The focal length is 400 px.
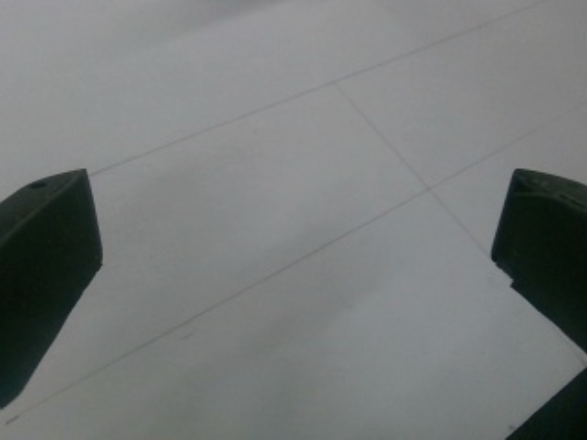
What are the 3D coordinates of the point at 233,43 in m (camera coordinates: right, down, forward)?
(-0.040, -0.118, 0.264)

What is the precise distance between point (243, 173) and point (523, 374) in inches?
6.43

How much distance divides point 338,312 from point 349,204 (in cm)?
6.0

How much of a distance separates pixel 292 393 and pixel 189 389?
0.042 metres

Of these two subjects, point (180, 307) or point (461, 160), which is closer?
point (180, 307)

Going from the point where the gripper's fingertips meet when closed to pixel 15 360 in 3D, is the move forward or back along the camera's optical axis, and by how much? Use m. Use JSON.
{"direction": "back", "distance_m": 0.048}

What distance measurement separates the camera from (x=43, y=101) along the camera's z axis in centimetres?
21.8

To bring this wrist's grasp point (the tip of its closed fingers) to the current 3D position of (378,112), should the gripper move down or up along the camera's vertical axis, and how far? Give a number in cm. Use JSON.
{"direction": "up", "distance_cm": 6.2}

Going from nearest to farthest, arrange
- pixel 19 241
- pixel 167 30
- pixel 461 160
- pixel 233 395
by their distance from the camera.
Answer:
pixel 19 241 → pixel 233 395 → pixel 461 160 → pixel 167 30

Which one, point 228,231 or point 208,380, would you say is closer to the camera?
point 208,380

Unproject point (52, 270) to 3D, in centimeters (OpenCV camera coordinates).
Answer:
(-4.2, 0.9, 6.7)

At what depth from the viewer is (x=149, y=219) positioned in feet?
0.630

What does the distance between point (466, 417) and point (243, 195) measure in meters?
0.142

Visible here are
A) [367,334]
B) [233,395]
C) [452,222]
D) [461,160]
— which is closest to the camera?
[233,395]

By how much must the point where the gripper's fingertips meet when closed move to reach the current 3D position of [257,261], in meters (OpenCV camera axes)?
(-0.016, 0.024, 0.082)

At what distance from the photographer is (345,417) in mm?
162

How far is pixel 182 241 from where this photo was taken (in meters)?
0.189

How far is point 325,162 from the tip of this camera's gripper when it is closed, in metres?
0.122

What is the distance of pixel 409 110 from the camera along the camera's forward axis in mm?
254

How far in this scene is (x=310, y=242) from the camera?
0.651ft

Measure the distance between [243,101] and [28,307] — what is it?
0.197 meters

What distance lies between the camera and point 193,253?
18.7cm

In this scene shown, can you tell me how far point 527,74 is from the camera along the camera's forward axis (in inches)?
11.29

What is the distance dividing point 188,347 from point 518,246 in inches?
5.18

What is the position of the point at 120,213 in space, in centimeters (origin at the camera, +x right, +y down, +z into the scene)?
(-8.5, -0.3, 19.1)

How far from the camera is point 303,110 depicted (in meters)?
0.242

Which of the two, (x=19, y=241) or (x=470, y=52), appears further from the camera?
(x=470, y=52)
